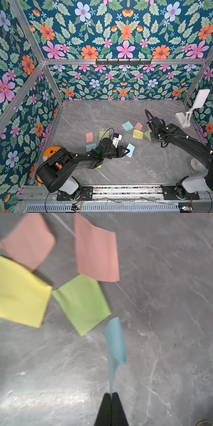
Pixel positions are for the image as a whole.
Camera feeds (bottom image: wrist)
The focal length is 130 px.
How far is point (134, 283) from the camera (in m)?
0.22
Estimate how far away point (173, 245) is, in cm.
24.0
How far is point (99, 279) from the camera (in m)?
0.20
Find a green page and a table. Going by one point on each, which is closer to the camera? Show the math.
Green page: pixel (82, 303), depth ~ 20.1 cm
Table: pixel (177, 353), depth ~ 24.6 cm
Depths: 20.1 < 24.6
Closer to the camera: green page
